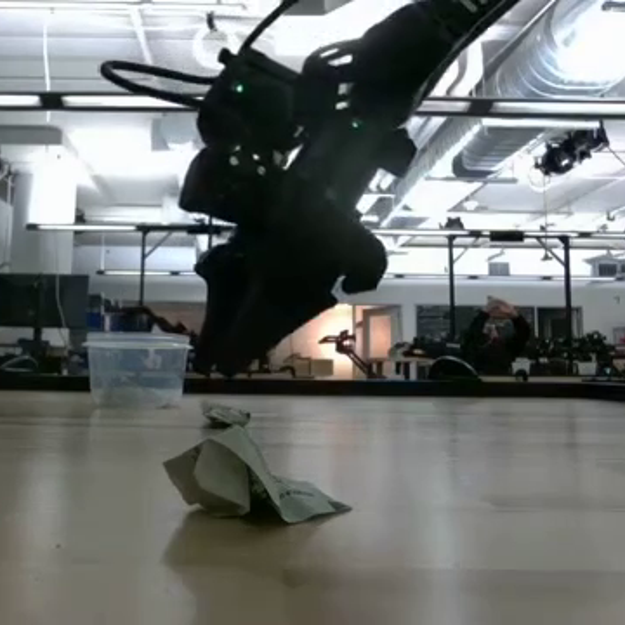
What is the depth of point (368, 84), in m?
0.396
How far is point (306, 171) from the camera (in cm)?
37.8
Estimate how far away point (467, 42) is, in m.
0.416
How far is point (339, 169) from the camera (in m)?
0.382
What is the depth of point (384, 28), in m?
0.383
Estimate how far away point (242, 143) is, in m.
0.342
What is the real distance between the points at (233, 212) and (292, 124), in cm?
8.2
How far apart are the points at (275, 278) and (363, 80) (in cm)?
15.6
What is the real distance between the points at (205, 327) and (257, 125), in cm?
14.7
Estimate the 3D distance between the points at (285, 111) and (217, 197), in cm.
9.1
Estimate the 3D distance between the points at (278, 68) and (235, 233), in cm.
12.8
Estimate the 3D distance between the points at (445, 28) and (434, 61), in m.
0.028
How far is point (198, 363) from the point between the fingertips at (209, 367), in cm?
2.5
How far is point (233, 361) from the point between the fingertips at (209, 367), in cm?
3.2
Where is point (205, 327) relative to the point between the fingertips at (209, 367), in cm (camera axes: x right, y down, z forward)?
-0.4, -2.5, 3.0
